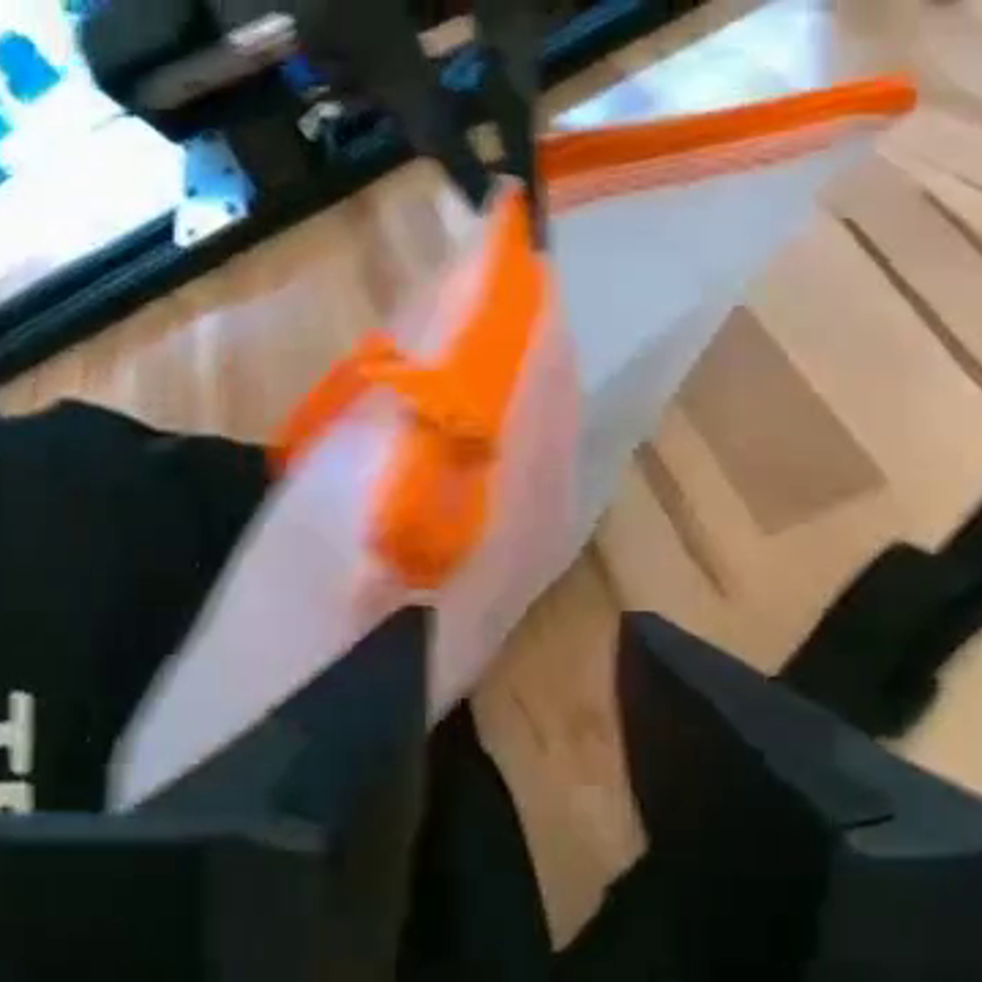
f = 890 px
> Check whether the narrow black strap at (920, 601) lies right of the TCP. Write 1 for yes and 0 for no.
1
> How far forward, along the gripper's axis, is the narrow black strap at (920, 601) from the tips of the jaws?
138 mm
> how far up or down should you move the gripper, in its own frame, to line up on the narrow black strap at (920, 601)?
down: 62 mm
